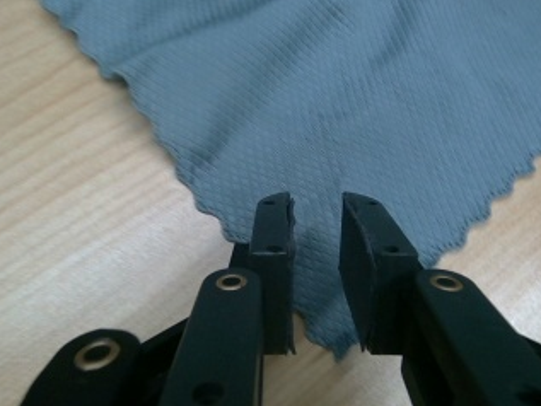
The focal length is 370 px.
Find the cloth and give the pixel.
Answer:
[362,101]

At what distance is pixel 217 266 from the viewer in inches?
4.64

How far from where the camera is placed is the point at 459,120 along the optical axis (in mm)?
140

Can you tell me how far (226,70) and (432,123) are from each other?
0.083 metres

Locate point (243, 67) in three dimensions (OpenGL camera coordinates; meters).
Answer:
(-0.011, 0.055, -0.149)

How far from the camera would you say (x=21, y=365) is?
106 mm

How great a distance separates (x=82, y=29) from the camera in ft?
0.510

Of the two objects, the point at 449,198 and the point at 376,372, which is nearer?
the point at 376,372

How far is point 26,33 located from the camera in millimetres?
155

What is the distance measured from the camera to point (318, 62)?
0.150 m

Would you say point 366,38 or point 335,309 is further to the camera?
point 366,38

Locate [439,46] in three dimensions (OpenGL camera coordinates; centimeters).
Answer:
(7.2, 6.6, -15.4)

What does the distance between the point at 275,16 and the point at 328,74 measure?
0.125 feet

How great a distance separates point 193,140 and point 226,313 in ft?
0.282

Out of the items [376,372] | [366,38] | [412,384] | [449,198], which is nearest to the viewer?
[412,384]

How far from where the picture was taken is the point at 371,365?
10.7cm

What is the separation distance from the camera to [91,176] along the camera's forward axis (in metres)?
0.130

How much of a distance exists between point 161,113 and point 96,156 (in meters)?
0.028
